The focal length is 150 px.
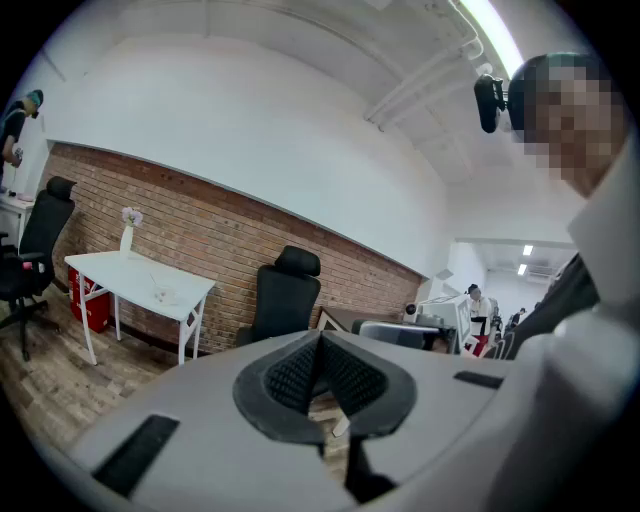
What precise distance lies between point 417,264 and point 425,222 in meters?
0.619

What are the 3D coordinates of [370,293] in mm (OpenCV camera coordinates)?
(580, 437, 1678)

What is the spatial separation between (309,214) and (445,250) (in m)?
2.189

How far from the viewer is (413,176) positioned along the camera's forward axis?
5.573 feet

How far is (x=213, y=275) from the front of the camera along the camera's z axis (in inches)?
39.56

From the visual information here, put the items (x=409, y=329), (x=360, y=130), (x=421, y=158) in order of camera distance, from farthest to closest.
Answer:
1. (x=421, y=158)
2. (x=360, y=130)
3. (x=409, y=329)

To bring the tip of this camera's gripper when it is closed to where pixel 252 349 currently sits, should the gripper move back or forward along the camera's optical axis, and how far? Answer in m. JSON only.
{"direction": "back", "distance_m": 0.039}

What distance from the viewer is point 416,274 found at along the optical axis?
205.7cm

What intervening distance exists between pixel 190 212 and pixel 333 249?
123.3cm

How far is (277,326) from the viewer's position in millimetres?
1108

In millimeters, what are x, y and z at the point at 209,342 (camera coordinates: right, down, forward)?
(-951, 743, 1016)

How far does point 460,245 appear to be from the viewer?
2.055 metres

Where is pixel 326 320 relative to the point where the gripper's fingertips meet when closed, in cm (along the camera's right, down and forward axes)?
(4.6, 53.6, 120.1)

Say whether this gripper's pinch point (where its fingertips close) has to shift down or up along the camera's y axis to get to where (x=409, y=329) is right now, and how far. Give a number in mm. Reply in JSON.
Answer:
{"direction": "down", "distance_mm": 29}

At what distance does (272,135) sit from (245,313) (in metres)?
1.446

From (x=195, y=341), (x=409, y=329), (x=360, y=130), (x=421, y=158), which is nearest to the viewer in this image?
(x=409, y=329)

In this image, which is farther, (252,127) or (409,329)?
(252,127)

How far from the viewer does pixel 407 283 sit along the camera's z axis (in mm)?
1974

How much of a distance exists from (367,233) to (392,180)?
2.454ft

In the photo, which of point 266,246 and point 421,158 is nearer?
point 266,246

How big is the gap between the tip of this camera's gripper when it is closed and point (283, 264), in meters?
0.985

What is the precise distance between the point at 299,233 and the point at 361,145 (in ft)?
3.636

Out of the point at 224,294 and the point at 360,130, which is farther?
the point at 360,130

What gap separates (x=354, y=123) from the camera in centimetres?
125.2

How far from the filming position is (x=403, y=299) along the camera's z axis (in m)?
1.977

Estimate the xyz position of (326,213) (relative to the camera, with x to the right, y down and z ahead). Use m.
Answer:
(0.049, -0.350, 1.211)

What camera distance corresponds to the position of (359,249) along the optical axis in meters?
1.542
